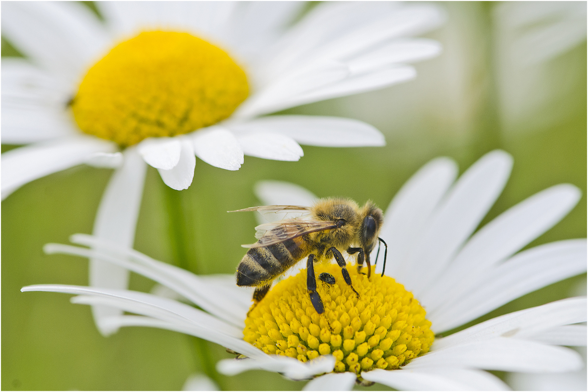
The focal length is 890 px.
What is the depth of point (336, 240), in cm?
7.7
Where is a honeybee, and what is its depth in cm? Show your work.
Location: (310, 243)
Endpoints: (237, 267), (382, 218)
Size in pixels = √((382 − 237)² + (267 − 218)²) = 153 px
Real size ≈ 1.3 cm
Depth = focal length × real size / size in pixels = 890 × 1.3 / 153 = 7.6 cm
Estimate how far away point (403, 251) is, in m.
0.084
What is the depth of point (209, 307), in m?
0.077
